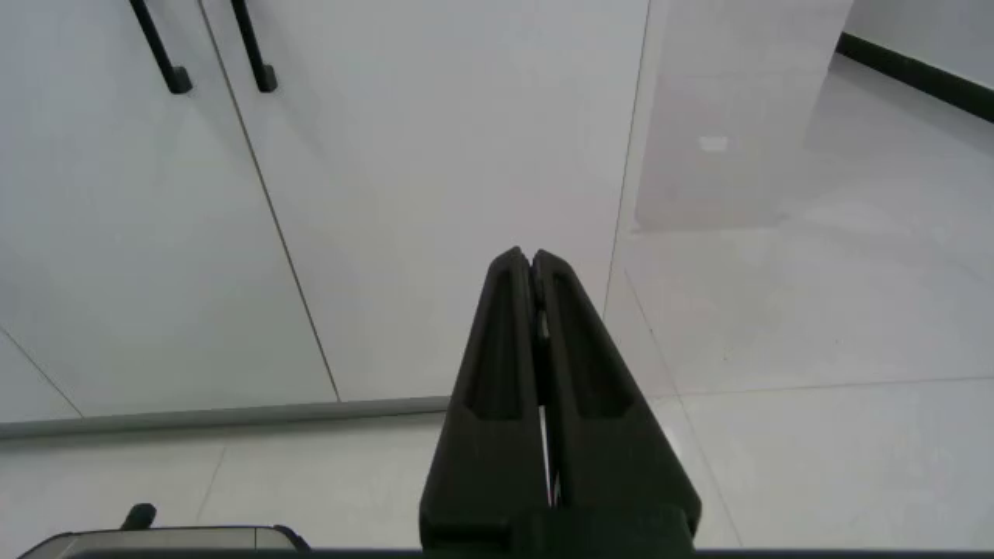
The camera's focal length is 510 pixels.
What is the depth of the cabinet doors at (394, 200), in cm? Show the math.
Physical size ≈ 38.5 cm
Edge pixels: (271, 200), (618, 200)
Size in the image = 618 - 271 = 347 px
Distance = focal length · physical size / size in the image = 510 · 38.5 / 347 = 56.6 cm
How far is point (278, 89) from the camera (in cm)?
47.9
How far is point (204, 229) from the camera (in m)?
0.567
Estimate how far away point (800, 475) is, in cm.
73.3
